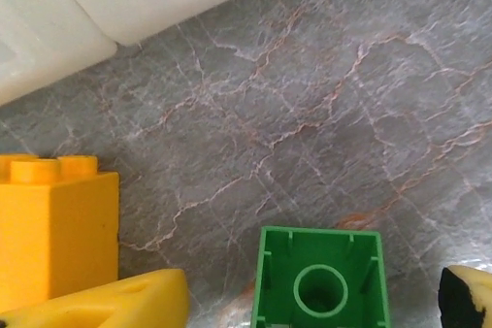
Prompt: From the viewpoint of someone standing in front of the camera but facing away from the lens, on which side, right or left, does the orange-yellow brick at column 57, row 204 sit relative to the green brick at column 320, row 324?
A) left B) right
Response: A

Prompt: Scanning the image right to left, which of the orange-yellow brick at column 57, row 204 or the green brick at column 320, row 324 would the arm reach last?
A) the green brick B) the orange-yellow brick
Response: B

